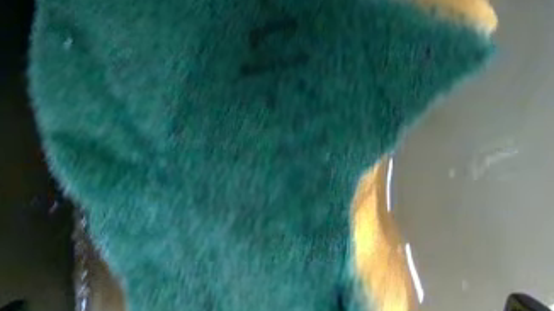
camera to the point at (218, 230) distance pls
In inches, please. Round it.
4 in
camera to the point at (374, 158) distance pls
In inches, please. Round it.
4 in
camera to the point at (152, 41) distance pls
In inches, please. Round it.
3 in
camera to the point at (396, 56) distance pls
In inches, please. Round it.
3 in
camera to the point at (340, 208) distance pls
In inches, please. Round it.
4 in
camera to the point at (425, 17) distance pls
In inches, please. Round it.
3 in
